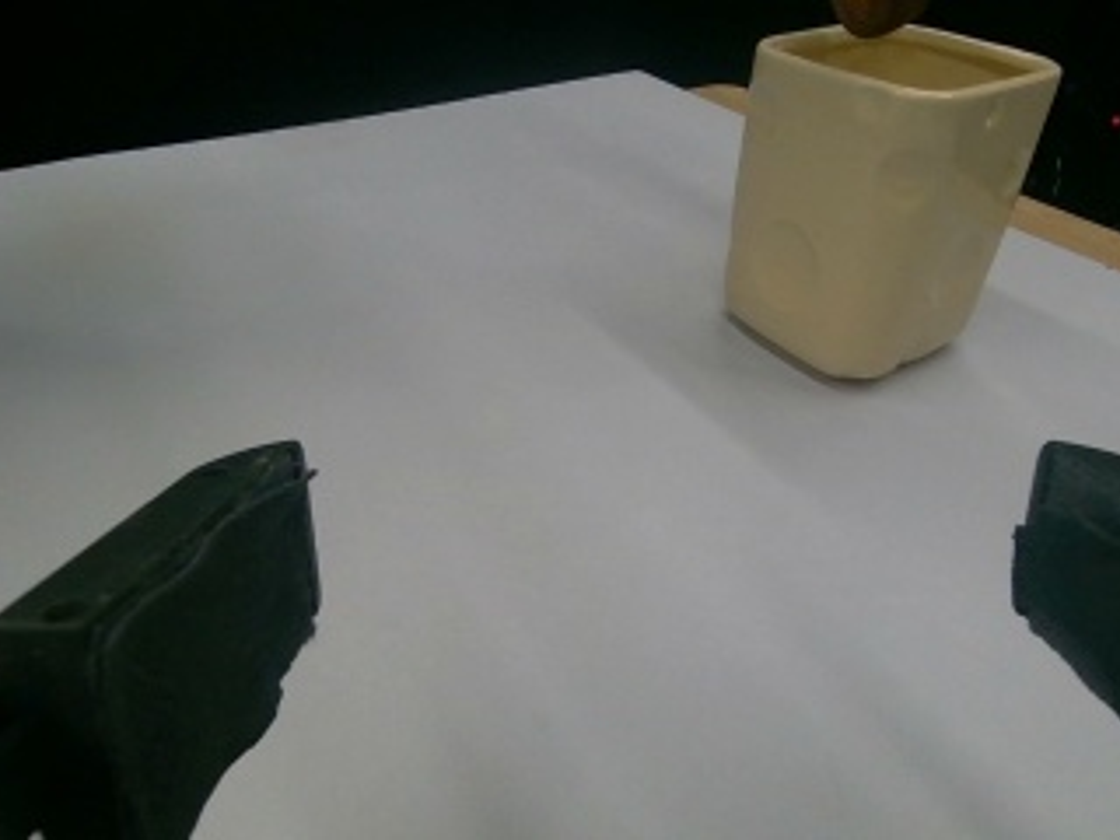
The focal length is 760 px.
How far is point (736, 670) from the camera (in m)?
0.198
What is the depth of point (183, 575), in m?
0.065
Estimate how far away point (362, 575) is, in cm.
21.9
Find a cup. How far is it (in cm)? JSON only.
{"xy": [897, 117], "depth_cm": 22.6}
